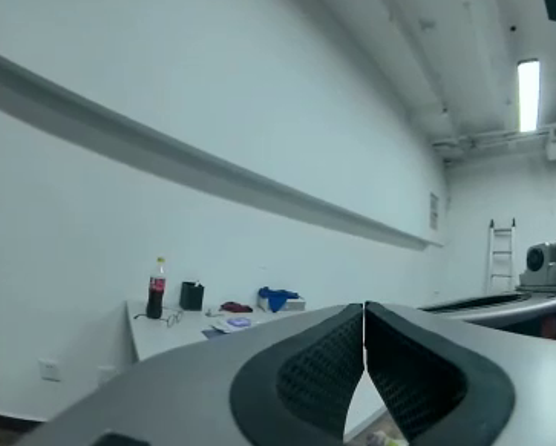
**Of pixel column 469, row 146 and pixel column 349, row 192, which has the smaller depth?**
pixel column 349, row 192

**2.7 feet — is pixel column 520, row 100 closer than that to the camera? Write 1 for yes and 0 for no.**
0

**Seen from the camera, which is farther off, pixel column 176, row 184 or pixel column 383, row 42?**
pixel column 383, row 42

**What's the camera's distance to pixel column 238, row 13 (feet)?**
~3.7 feet

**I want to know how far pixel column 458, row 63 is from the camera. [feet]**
~5.4 feet

